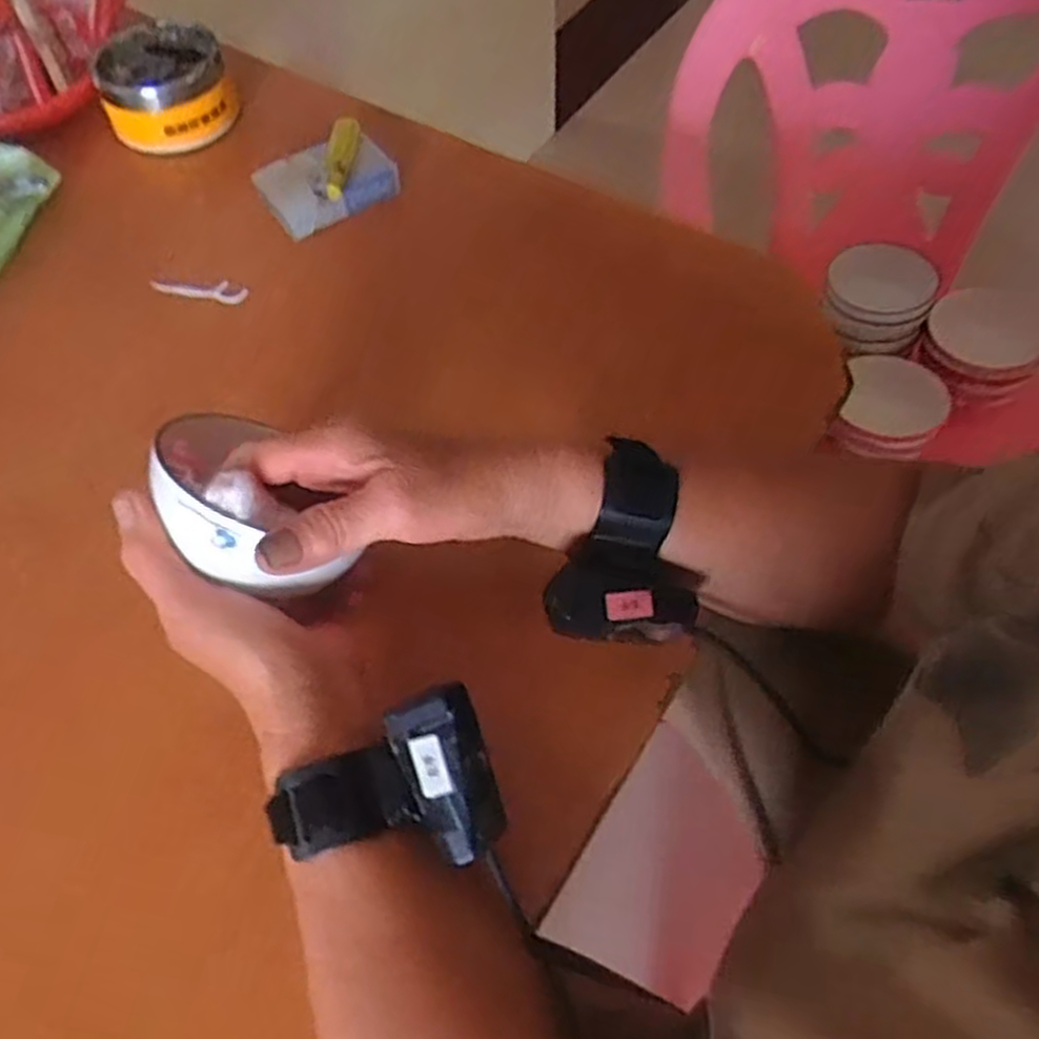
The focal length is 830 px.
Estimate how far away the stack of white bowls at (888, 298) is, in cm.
92.4
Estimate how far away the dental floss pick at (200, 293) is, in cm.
59.8
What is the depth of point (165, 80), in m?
0.646
